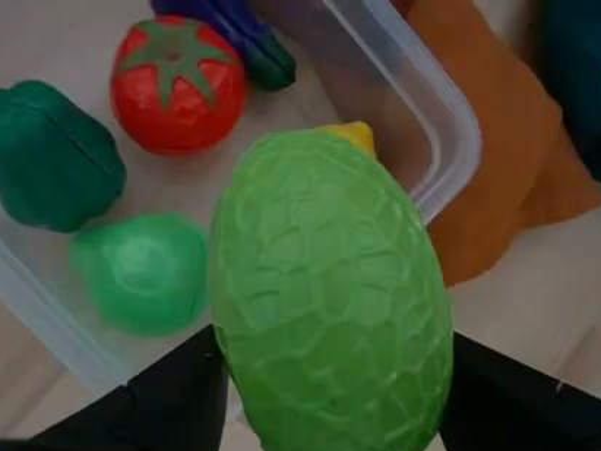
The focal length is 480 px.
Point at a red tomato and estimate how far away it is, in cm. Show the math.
Position in the image: (177, 79)
Edge pixels: (111, 85), (244, 85)
Apparent span = 244 - 111 = 133 px
Physical span ~ 5.0 cm
Distance from the camera = focal length * physical span / apparent span = 480 * 5.0 / 133 = 18.0 cm
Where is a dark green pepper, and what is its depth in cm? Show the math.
Position in the image: (47, 145)
Edge pixels: (21, 82), (79, 227)
Apparent span = sqrt((79 - 21)**2 + (227 - 82)**2) = 156 px
Physical span ~ 5.3 cm
Distance from the camera = focal length * physical span / apparent span = 480 * 5.3 / 156 = 16.3 cm
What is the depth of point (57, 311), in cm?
14.7
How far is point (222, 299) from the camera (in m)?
0.077
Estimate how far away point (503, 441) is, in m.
0.074
